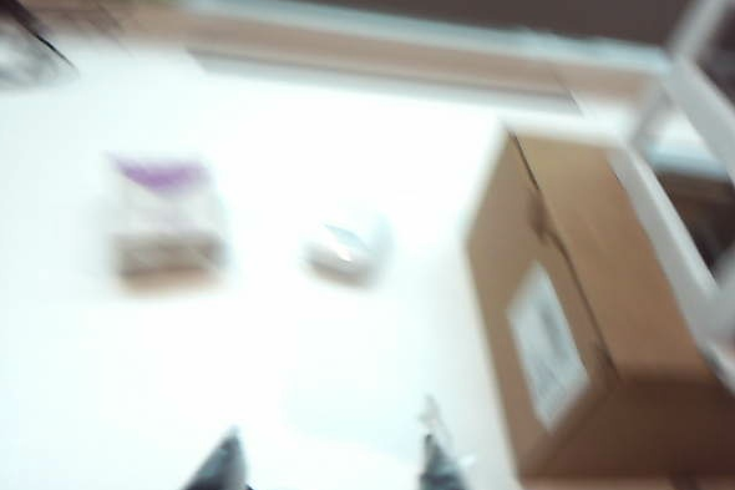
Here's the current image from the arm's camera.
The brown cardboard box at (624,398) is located 0.149m from the end effector's fingertips.
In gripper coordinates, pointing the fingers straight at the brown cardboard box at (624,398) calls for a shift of 0.095m right and 0.074m down.
